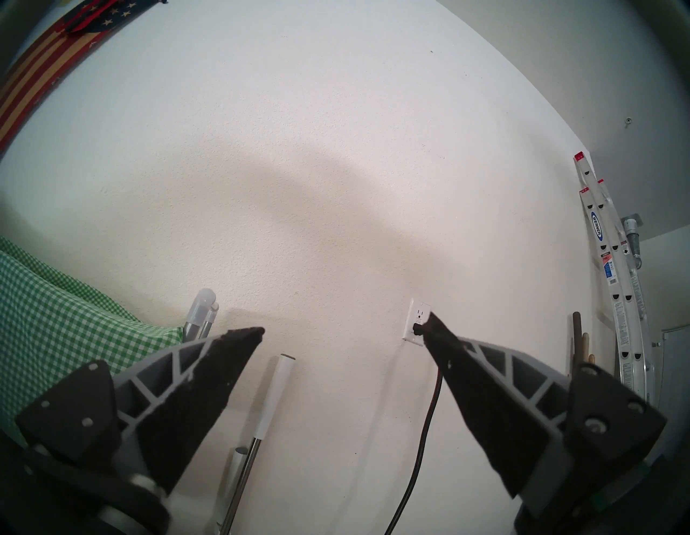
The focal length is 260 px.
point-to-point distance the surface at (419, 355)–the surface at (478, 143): 88 centimeters
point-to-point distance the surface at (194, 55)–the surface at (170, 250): 55 centimeters
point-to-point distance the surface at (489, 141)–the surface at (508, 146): 15 centimeters
